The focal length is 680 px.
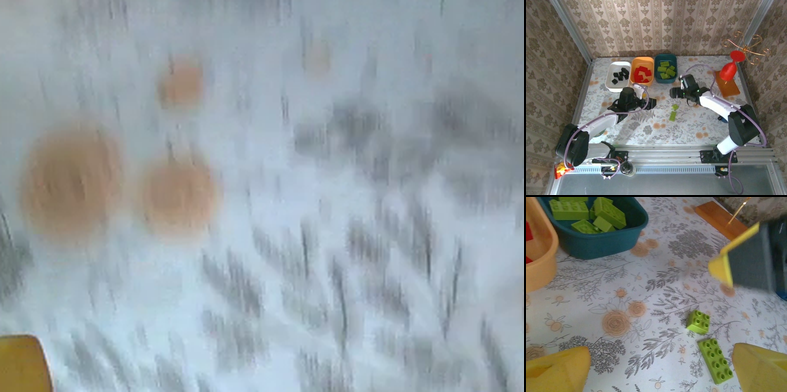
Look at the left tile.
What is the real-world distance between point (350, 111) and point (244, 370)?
0.086m

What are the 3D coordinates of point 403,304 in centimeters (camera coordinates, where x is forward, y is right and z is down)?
(20.2, 4.2, 3.2)

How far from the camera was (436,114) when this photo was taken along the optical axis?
203 millimetres

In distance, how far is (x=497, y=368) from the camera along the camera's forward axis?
0.192 metres

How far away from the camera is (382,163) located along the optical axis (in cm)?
20.8

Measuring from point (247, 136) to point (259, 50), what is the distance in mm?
29

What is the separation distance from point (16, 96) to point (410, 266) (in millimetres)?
158

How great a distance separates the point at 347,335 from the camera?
0.207 metres

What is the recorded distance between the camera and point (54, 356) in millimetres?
242

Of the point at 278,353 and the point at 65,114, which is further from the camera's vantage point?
the point at 65,114

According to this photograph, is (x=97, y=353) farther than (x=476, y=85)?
Yes

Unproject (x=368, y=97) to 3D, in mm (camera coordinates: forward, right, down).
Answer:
(211, 34, -31)

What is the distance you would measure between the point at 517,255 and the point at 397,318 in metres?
0.039

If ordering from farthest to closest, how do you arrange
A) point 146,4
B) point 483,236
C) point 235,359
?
1. point 146,4
2. point 235,359
3. point 483,236

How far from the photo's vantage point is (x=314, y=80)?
0.218 m

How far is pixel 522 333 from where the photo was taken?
190 mm

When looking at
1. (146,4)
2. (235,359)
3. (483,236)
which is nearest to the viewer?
(483,236)

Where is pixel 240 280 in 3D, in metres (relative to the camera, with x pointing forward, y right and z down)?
(0.221, -0.006, 0.026)

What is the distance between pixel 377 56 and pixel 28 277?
0.143 metres

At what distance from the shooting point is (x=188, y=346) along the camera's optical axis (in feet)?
0.739

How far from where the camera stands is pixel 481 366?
19.3 cm

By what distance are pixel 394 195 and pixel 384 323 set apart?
0.038 m

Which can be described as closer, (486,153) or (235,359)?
(486,153)
